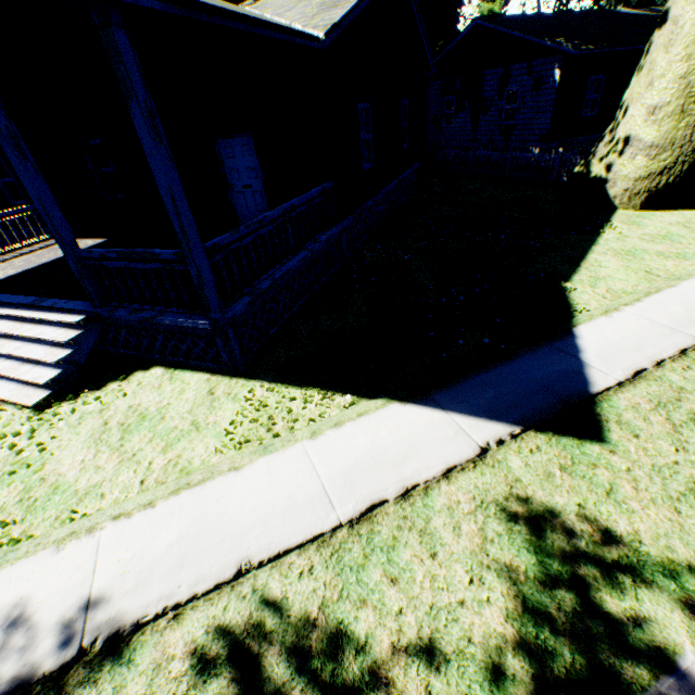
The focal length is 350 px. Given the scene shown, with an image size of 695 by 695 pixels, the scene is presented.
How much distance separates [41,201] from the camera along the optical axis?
5.04 metres

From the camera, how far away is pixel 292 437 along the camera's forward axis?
434cm

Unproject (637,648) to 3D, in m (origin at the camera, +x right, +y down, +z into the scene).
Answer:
(2.00, 2.07, 2.39)

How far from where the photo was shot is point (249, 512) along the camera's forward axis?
11.7 feet

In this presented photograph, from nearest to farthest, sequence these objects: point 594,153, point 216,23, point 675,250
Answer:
point 216,23 → point 675,250 → point 594,153

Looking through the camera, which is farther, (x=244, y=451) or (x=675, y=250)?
(x=675, y=250)

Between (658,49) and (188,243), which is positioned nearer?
(188,243)

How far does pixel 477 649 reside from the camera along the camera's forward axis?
2480 millimetres

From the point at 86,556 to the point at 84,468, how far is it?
56.2 inches

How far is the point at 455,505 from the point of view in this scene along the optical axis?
133 inches

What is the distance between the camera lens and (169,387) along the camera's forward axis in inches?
224

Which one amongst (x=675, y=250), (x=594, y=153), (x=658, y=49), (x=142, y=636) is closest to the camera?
(x=142, y=636)

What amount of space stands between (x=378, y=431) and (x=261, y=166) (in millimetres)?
7635

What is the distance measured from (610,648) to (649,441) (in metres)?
2.22

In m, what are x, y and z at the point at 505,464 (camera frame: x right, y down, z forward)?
(1.68, 1.24, 3.70)

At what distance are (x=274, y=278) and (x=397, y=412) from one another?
3344mm

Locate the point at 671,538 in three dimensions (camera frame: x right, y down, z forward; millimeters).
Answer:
(2740, 1611, 2938)

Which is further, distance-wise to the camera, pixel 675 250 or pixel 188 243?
pixel 675 250

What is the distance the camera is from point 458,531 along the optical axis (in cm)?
317

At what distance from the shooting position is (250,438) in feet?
14.9

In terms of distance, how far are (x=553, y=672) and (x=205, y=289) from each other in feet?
17.0

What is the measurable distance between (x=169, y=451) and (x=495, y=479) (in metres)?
3.95

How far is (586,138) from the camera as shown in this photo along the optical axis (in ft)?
59.4
